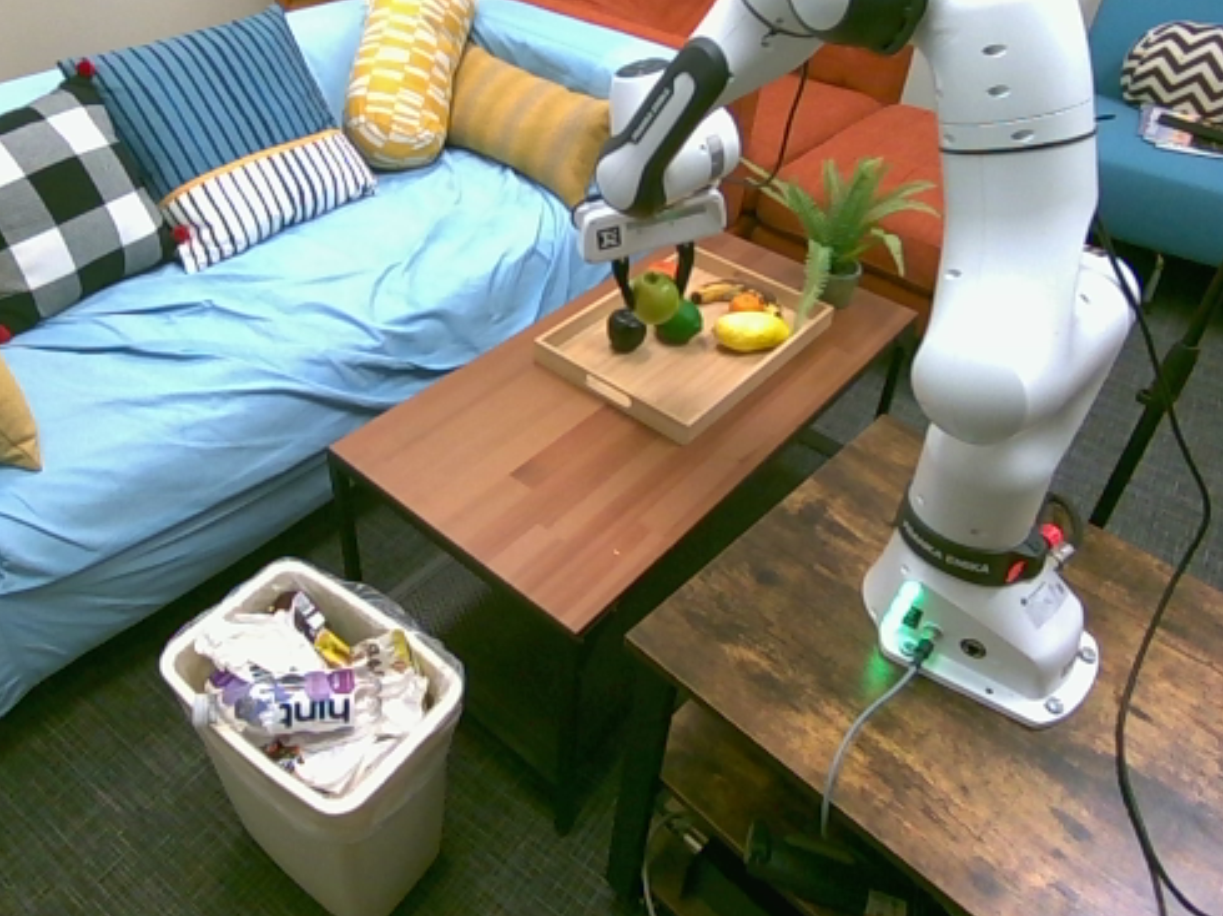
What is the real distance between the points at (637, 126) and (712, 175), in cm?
13.5
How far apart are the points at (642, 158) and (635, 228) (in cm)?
23.3
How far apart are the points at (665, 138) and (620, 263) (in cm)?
31.3
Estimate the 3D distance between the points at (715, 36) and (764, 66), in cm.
5.6
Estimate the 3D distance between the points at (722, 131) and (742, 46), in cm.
19.1
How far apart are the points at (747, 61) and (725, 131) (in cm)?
18.5
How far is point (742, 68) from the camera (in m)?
0.955
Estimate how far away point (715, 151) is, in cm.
112.6
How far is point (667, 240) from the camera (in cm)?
131.6
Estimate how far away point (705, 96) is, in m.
0.976
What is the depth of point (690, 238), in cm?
132.2
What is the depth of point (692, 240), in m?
1.334
